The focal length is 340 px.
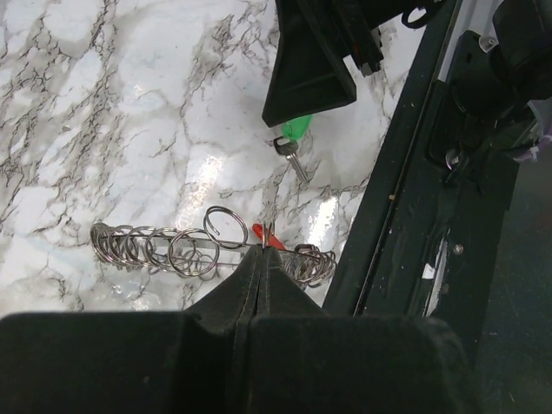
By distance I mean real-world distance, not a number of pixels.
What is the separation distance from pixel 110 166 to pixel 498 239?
0.398 metres

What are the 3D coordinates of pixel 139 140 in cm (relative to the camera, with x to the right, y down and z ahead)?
(-12.5, -6.1, 31.2)

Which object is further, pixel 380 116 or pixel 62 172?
pixel 380 116

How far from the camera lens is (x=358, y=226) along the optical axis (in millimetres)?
337

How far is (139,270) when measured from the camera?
28.3cm

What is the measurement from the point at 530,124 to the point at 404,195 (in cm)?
21.1

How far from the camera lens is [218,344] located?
0.043m

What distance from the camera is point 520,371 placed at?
0.328m

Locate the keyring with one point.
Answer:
[154, 246]

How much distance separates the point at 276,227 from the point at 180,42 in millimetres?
213

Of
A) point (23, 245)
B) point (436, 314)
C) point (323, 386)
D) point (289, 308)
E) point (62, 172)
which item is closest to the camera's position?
point (323, 386)

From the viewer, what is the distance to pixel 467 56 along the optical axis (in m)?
0.421

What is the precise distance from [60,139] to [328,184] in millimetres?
247

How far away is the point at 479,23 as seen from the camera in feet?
1.463

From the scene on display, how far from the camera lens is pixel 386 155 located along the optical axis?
0.366m

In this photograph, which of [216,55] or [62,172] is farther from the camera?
[216,55]

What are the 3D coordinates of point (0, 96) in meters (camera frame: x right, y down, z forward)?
(-0.240, -0.096, 0.296)

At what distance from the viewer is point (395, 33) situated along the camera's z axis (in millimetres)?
412
